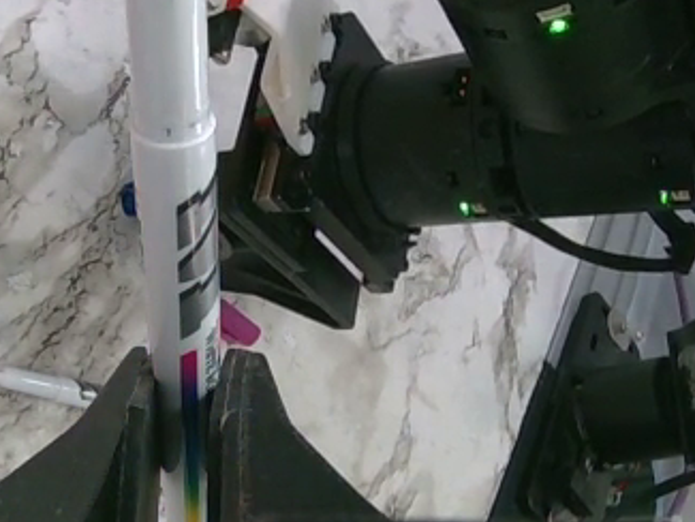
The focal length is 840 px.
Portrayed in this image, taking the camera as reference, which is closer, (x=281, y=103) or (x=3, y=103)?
(x=281, y=103)

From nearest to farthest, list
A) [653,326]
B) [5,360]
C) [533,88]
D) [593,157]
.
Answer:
[533,88], [593,157], [5,360], [653,326]

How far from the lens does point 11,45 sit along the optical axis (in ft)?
1.102

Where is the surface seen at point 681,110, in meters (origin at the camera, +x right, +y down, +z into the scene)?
(0.087, -0.040, 0.233)

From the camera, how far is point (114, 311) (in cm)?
33.7

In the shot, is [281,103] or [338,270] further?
[338,270]

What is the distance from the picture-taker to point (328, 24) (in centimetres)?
27.8

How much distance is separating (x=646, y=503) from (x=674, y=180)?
41.7cm

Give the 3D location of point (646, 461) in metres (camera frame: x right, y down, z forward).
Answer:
(0.184, 0.125, 0.548)

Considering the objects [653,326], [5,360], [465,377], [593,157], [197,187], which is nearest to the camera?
[197,187]

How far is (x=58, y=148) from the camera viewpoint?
33.9 centimetres

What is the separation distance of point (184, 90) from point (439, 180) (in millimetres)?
188

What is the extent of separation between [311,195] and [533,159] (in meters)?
0.067

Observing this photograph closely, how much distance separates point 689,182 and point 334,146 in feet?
0.342

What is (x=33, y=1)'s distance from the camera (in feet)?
1.151

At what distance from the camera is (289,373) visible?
1.312 feet

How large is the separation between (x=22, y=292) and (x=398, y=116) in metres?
0.156

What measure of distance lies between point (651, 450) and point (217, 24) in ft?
1.385

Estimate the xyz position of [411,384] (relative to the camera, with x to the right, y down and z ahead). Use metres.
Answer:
(0.034, 0.067, 0.465)

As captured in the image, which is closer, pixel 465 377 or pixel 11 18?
pixel 11 18

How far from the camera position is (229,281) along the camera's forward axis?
0.349 metres

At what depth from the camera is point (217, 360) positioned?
12.1 centimetres

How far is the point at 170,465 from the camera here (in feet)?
0.303
